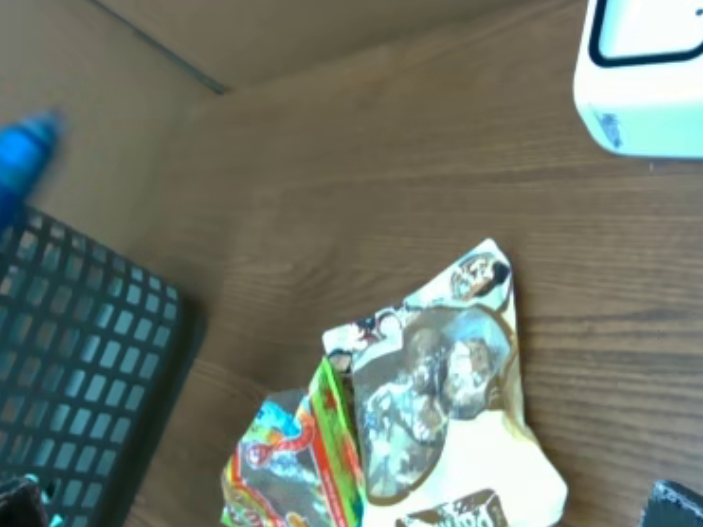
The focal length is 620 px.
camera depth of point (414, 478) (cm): 35.8
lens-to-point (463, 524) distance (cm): 33.0
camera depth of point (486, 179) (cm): 47.9
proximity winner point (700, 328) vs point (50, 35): point (700, 328)
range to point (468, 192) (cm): 48.5
